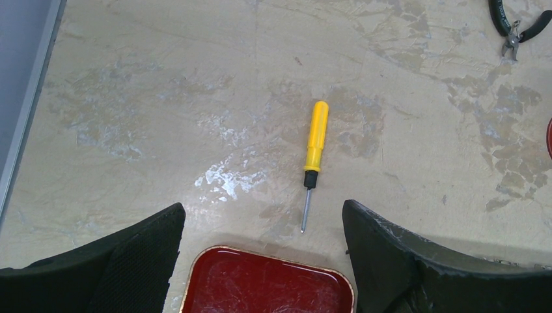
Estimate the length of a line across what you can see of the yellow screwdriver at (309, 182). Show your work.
Real span ≈ 14.7 cm
Edge pixels: (303, 232), (321, 101)
Span in the image = √((321 − 303)² + (232 − 101)²) = 132 px
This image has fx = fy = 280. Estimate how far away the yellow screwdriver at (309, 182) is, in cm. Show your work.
Distance = focal length × real span ÷ span in the image = 280 × 14.7 ÷ 132 = 31.2 cm
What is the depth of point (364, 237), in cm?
11.2
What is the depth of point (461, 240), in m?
0.320
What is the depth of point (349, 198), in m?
0.318
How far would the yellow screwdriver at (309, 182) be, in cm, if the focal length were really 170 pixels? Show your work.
Distance = focal length × real span ÷ span in the image = 170 × 14.7 ÷ 132 = 18.9 cm
